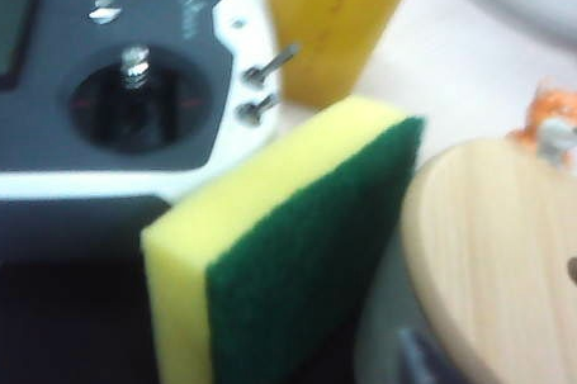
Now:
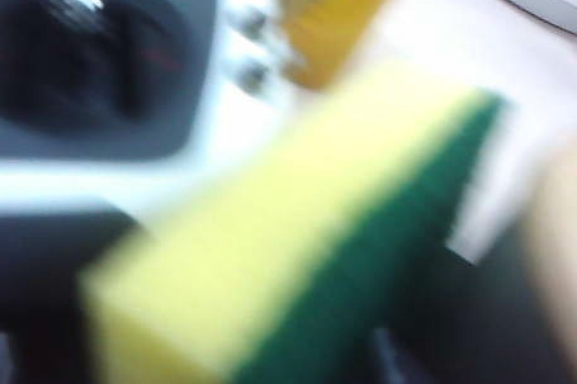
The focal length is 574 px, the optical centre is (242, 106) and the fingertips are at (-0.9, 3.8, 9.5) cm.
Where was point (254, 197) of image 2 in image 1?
[231, 185]
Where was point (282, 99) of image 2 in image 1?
[270, 125]
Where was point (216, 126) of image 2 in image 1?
[223, 145]
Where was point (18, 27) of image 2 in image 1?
[102, 85]
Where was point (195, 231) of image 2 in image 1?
[196, 204]
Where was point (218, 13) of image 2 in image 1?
[232, 72]
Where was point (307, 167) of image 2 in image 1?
[267, 168]
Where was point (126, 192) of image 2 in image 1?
[166, 186]
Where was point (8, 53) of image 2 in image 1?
[96, 103]
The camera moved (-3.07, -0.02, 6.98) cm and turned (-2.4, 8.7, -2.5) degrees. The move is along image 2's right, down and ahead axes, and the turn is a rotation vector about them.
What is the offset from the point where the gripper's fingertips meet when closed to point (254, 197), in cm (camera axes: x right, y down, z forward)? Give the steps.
Match in image 1: (231, 185)
Lens distortion: small
Corrected for the turn = (231, 185) rotated by (2.4, -8.7, 2.5) degrees = (140, 159)
Disparity in x = 140 − 254 = -114 px
Pixels from centre = 140 − 242 = -102 px
Depth = (focal length × move right − pixels from centre × move ahead) ÷ disparity = (574 × (-3.07) − (-102) × 6.98) ÷ (-114) = (-1762.18 − (-711.96)) ÷ (-114) = -1050.22 ÷ (-114) = 9.2 cm
Right of the camera = (x − centre x) × depth ÷ focal length = (254 − 242) × 9.2 ÷ 574 = 0.2 cm
Down from the camera = (y − centre y) × depth ÷ focal length = (197 − 106) × 9.2 ÷ 574 = 1.5 cm
Offset = (right, down, depth) − fingertips = (0.2, 1.5, 9.2) − (-0.9, 3.8, 9.5) = (1.1, -2.3, -0.3) cm
Between the fingers? no
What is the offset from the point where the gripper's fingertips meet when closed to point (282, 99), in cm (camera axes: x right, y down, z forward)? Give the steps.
Match in image 1: (270, 125)
Lens distortion: small
Corrected for the turn = (270, 125) rotated by (2.4, -8.7, 2.5) degrees = (182, 100)
Disparity in x = 182 − 282 = -100 px
Pixels from centre = 182 − 242 = -60 px
Depth = (focal length × move right − pixels from centre × move ahead) ÷ disparity = (574 × (-3.07) − (-60) × 6.98) ÷ (-100) = (-1762.18 − (-418.8)) ÷ (-100) = -1343.38 ÷ (-100) = 13.4 cm
Right of the camera = (x − centre x) × depth ÷ focal length = (282 − 242) × 13.4 ÷ 574 = 0.9 cm
Down from the camera = (y − centre y) × depth ÷ focal length = (99 − 106) × 13.4 ÷ 574 = -0.2 cm
Offset = (right, down, depth) − fingertips = (0.9, -0.2, 13.4) − (-0.9, 3.8, 9.5) = (1.8, -4.0, 3.9) cm
Between the fingers? no
